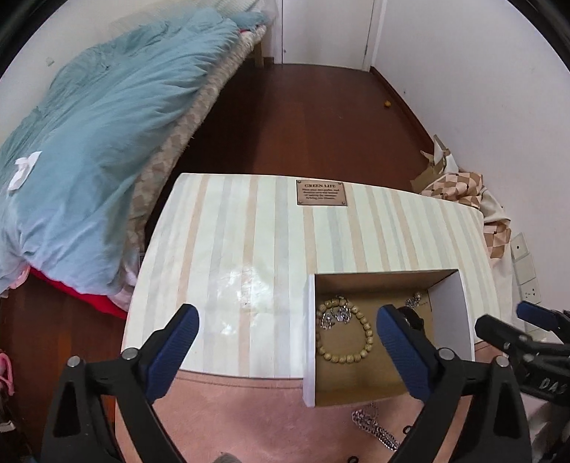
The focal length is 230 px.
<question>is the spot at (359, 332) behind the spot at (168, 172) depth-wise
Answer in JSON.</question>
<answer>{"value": false}</answer>
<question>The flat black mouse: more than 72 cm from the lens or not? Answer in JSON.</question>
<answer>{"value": null}</answer>
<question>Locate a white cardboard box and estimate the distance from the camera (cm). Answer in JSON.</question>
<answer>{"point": [310, 334], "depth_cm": 17.3}</answer>
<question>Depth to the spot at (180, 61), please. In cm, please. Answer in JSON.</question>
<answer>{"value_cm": 43.0}</answer>
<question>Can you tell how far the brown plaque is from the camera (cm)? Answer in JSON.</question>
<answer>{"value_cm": 33.7}</answer>
